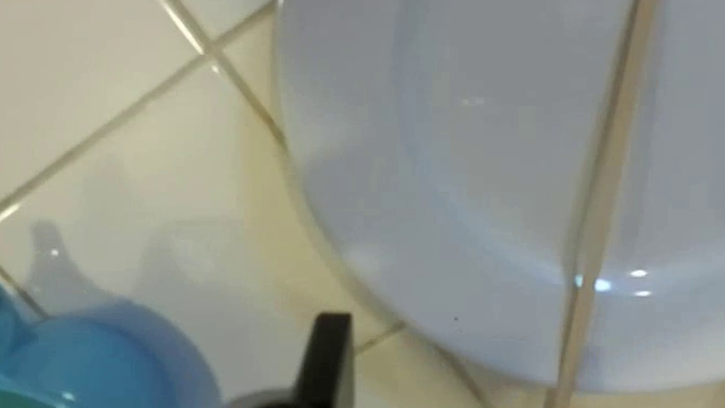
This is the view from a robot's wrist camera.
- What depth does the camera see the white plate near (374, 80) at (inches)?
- Maybe 9.1 inches.
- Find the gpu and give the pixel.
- The camera can't see the gpu from here.
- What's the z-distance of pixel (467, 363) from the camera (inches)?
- Approximately 11.2 inches.
